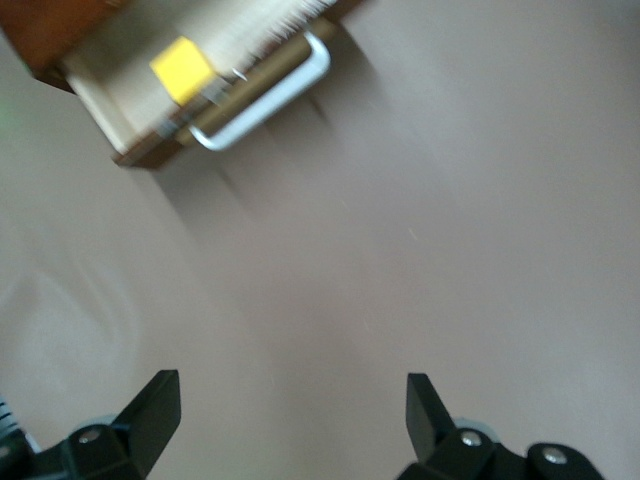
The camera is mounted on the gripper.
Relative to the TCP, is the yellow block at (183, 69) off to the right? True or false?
False.
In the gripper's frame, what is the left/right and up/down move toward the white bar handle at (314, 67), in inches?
It's 0.2 inches right and 8.4 inches up.
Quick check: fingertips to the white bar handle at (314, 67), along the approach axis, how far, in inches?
10.5 inches.
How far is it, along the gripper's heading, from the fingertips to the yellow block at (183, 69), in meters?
The yellow block at (183, 69) is 0.266 meters ahead.
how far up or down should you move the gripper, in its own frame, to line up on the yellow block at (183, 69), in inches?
It's 8.3 inches up.
